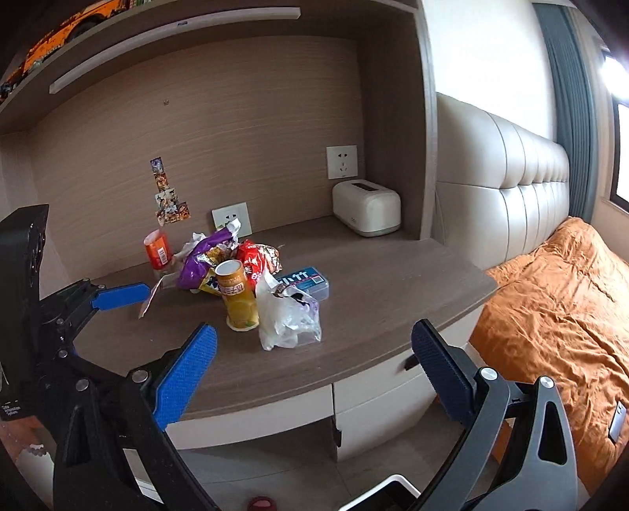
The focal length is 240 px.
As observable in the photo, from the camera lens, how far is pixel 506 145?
54.5 cm

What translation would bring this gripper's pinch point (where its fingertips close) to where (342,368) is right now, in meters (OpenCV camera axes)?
(0.031, 0.087, 0.122)

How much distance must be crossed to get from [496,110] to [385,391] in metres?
1.12

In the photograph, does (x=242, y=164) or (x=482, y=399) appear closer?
(x=482, y=399)

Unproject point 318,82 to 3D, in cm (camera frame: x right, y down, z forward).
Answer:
(1.1, -42.0, 46.4)

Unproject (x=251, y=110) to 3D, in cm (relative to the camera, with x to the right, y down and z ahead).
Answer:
(-13.7, -32.9, 45.2)

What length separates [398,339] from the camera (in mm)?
277

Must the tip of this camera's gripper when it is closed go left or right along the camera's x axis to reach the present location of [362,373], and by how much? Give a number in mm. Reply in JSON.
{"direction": "right", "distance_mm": 66}

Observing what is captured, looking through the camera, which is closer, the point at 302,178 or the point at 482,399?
the point at 482,399

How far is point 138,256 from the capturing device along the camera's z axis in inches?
19.74

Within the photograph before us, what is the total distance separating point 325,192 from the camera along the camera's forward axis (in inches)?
23.95

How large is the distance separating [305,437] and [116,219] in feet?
3.27

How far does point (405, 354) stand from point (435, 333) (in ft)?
0.89

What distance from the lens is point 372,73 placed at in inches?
17.11

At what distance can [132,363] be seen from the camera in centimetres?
25.2

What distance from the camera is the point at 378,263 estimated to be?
429 mm

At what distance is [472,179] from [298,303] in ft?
2.03

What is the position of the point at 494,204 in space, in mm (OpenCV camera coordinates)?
(568, -169, 590)

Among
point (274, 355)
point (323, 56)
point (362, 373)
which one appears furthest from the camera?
point (323, 56)

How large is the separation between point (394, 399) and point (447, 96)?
0.81 meters

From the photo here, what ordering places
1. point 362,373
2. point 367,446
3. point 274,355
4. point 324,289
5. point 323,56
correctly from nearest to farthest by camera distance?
1. point 274,355
2. point 362,373
3. point 324,289
4. point 323,56
5. point 367,446

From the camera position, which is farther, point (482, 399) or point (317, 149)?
point (317, 149)

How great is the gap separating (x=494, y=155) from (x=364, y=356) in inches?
27.97

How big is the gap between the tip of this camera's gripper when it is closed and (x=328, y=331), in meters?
0.18

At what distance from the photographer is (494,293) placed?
32.6cm

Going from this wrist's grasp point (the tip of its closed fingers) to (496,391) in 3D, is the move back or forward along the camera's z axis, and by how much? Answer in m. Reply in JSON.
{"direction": "back", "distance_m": 0.075}

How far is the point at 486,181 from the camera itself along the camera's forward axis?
561 millimetres
